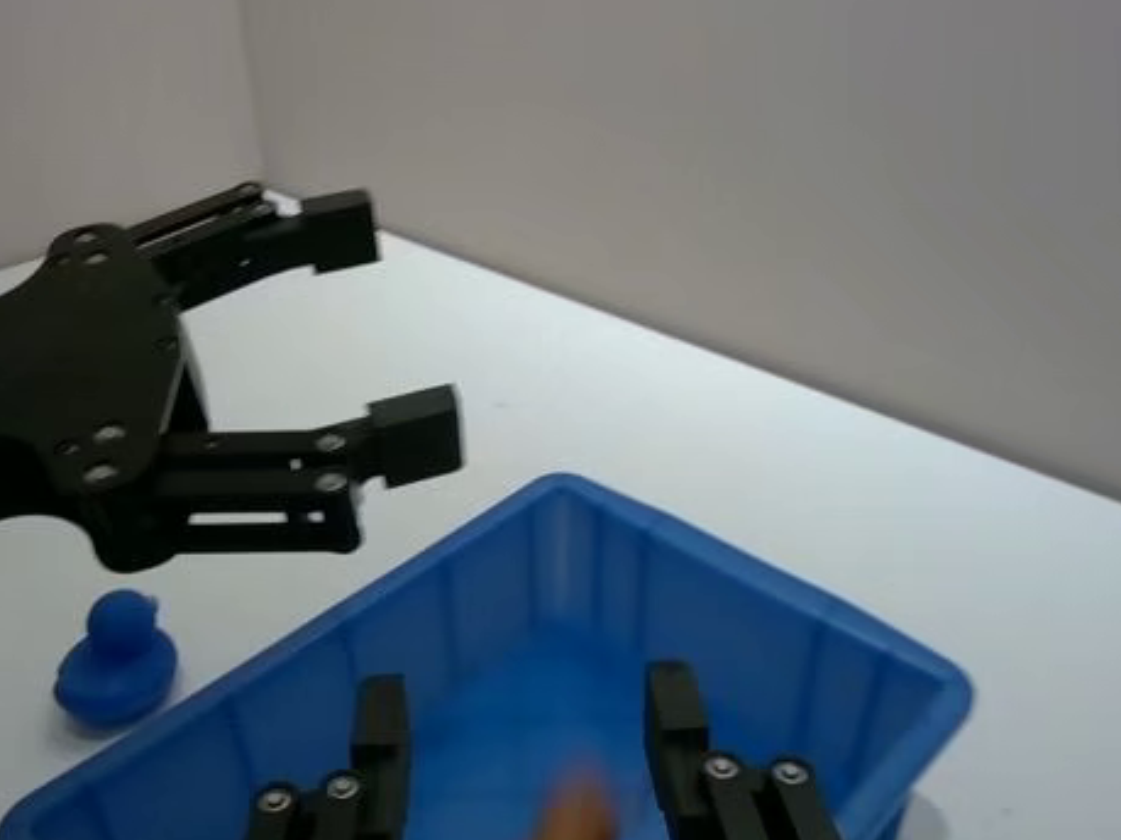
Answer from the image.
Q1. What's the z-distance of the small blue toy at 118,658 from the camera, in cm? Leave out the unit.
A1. 38.3

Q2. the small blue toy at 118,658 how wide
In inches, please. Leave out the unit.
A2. 1.6

